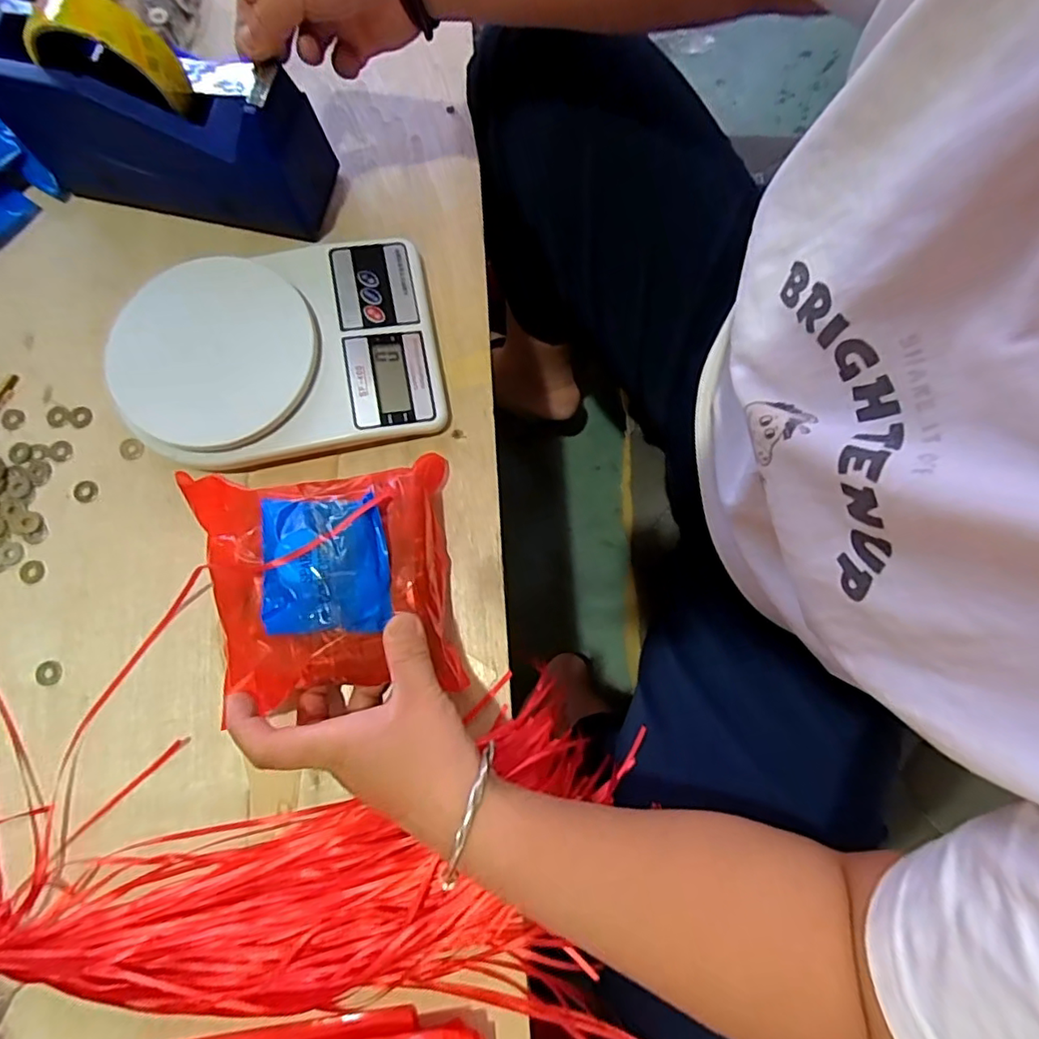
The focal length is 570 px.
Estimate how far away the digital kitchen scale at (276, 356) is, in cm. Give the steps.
Endpoints: (104, 380), (433, 321)
Physical size ≈ 23.1 cm
Size in pixels = √((433 − 104)² + (380 − 321)²) = 334 px
Distance from the camera = focal length × physical size / size in pixels = 570 × 23.1 / 334 = 39.4 cm
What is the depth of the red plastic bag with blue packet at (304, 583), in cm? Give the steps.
Endpoints: (181, 492), (448, 465)
Physical size ≈ 16.1 cm
Size in pixels = √((448 − 181)² + (492 − 465)²) = 268 px
Distance from the camera = focal length × physical size / size in pixels = 570 × 16.1 / 268 = 34.2 cm
